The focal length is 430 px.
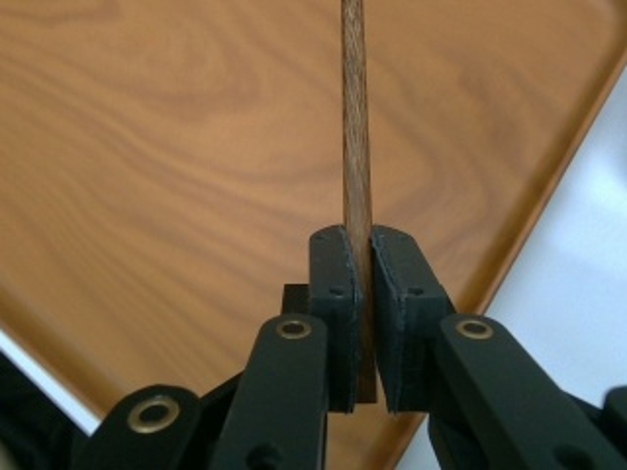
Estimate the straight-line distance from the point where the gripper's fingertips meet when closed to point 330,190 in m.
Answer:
0.065

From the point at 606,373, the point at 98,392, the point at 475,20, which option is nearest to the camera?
the point at 606,373

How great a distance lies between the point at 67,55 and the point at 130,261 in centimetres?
12.0

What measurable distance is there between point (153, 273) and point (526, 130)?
0.528 ft

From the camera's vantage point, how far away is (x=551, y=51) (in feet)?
0.581

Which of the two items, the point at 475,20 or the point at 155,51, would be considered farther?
the point at 155,51

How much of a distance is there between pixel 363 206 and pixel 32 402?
0.300 m

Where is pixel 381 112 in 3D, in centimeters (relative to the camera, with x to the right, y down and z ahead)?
(2.9, -5.2, 18.0)

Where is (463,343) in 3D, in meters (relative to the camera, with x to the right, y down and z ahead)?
(0.023, 0.017, 0.066)

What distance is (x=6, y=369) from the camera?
0.293 meters

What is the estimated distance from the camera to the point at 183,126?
7.57 inches

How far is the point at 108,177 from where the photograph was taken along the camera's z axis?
19.0 cm

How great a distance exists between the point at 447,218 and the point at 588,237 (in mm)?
52

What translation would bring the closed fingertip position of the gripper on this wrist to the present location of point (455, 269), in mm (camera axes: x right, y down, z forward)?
(42, 6, 45)

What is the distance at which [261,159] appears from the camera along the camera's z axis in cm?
18.1

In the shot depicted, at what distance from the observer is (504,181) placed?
0.164 metres

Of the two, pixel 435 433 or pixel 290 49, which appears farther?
pixel 290 49

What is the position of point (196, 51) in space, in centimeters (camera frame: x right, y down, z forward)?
(-5.6, -8.8, 20.4)

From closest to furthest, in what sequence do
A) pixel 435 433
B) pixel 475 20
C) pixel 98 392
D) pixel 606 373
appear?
pixel 435 433, pixel 606 373, pixel 98 392, pixel 475 20

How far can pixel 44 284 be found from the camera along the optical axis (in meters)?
0.179

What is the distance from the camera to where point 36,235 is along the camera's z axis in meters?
0.187

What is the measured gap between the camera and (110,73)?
20.8 cm

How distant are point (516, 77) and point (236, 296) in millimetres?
147

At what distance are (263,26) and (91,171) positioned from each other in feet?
0.344

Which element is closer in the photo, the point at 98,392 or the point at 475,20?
the point at 98,392

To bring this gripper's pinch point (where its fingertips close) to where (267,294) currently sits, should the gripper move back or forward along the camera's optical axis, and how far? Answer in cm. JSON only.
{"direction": "forward", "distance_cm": 5.2}

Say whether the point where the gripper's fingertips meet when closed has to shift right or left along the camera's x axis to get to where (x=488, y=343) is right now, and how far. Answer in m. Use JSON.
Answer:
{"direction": "right", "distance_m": 0.017}
